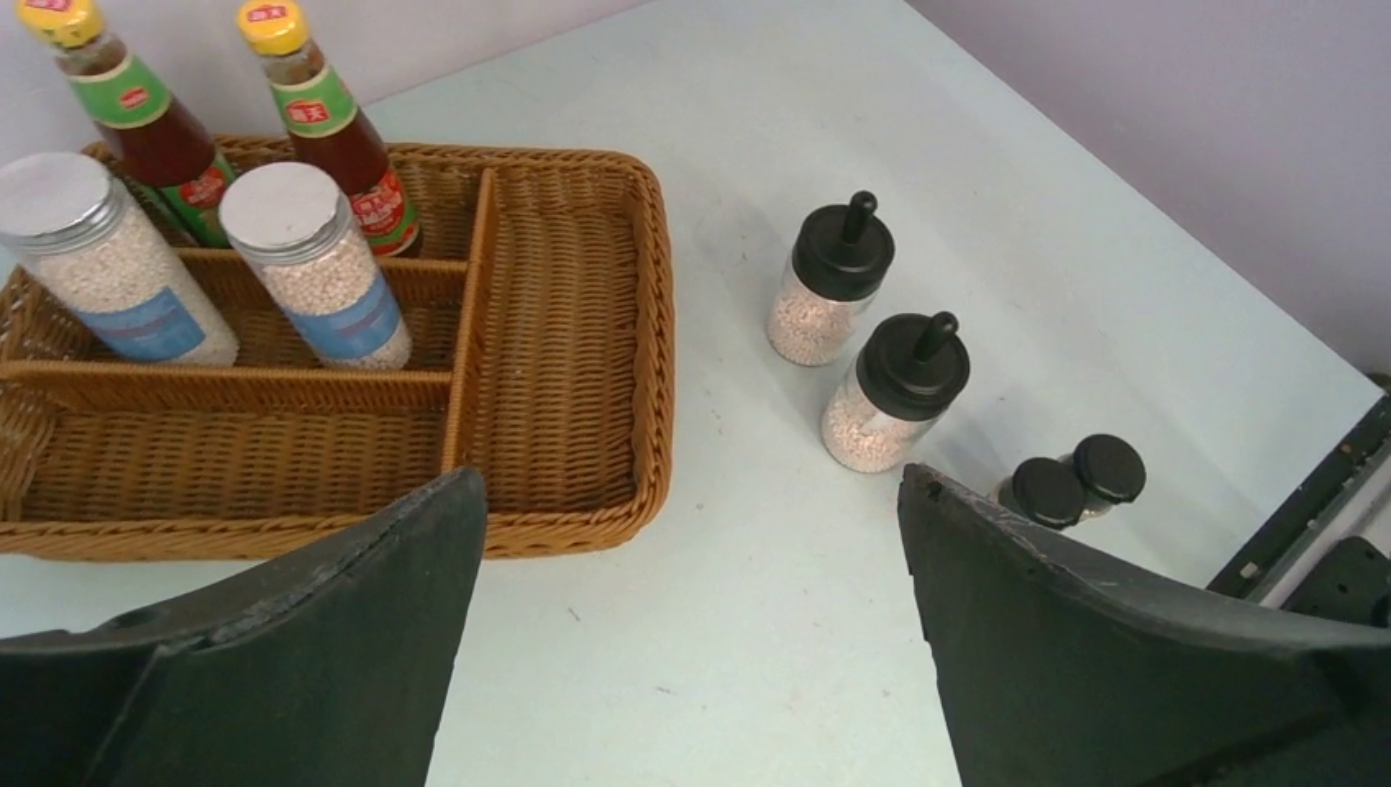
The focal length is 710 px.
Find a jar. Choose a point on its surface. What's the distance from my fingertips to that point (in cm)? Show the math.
Where the fingertips would meet: at (691, 480), depth ≈ 14.9 cm
Jar: at (89, 246), depth ≈ 34.8 cm
Forward = object depth − fingertip depth = 34.8 − 14.9 = 19.9 cm
Right of the fingertips ≈ -30.2 cm
Down from the fingertips ≈ -9.2 cm
Distance = √(forward² + right² + down²) = √(19.9² + (-30.2)² + (-9.2)²) = 37.3 cm
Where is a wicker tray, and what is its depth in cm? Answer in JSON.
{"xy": [171, 463], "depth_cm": 43.4}
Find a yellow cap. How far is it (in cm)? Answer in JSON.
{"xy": [282, 36], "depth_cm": 36.0}
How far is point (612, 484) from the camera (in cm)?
45.5
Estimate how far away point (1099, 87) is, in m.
0.703
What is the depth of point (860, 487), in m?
0.488
